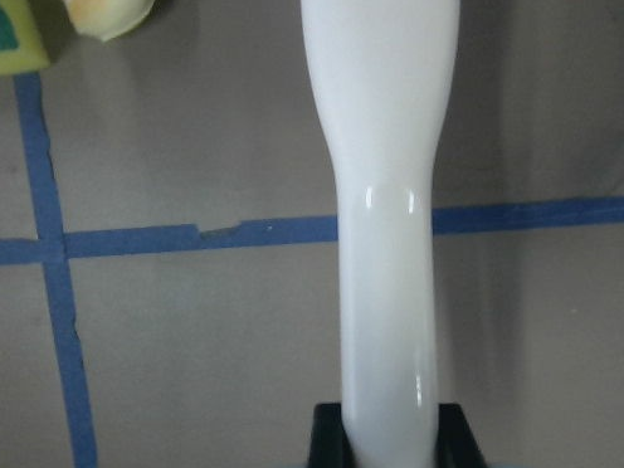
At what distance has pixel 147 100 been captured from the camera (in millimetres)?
213

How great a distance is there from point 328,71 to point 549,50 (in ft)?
0.341

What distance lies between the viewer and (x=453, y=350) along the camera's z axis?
0.223m

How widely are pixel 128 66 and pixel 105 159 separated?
3.5 cm

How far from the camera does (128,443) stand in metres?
0.240

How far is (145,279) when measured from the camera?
0.226m

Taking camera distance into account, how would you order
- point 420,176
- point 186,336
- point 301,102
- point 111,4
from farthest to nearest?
point 186,336, point 301,102, point 111,4, point 420,176

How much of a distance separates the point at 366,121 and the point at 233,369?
0.131m

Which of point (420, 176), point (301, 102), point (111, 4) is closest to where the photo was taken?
point (420, 176)

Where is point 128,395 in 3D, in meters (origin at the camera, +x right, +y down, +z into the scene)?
(-0.072, 0.064, 0.236)

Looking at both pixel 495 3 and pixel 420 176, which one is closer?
pixel 420 176

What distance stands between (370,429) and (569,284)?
4.58 inches

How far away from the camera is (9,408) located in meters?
0.241

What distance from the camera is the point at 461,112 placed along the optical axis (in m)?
0.205

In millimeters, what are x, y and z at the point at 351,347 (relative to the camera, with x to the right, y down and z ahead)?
(10, 27, 140)

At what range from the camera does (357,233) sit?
0.139 m

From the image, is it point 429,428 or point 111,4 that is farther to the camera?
point 111,4

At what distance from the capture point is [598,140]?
20.3 centimetres

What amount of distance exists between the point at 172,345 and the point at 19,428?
0.073m

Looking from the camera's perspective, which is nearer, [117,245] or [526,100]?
[526,100]

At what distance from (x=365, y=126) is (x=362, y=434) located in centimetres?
7.3

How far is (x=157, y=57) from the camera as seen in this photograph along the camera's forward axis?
0.210 meters

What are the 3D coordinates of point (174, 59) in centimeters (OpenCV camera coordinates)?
(-4.9, -6.2, 21.0)
